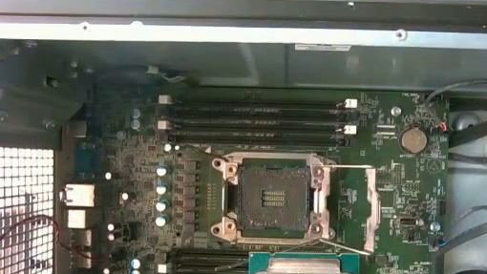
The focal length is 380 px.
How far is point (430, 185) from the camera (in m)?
0.31
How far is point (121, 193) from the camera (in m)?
0.32
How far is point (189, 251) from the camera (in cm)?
31.5
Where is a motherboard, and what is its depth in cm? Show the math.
Location: (220, 176)
Opposite edges: (104, 210), (443, 217)
Apparent size = √((443 - 104)² + (217 - 210)²) = 339 px
Real size ≈ 28.5 cm
Distance = focal length · real size / apparent size = 380 · 28.5 / 339 = 31.9 cm
